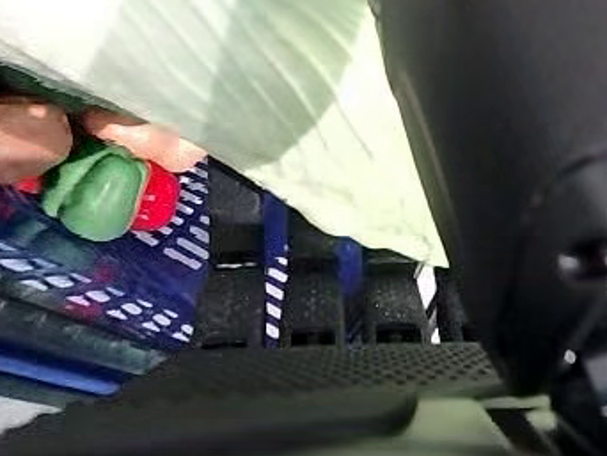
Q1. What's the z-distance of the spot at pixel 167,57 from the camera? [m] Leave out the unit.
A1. 0.125

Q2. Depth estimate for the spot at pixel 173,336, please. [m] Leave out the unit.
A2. 0.355

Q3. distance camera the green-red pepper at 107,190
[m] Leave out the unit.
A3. 0.456

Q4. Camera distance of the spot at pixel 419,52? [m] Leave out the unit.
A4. 0.064

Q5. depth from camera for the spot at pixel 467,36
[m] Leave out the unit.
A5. 0.058

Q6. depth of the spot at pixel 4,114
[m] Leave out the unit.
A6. 0.410

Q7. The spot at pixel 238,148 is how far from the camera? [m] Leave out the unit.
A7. 0.130

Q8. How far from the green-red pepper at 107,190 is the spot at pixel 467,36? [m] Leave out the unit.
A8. 0.434

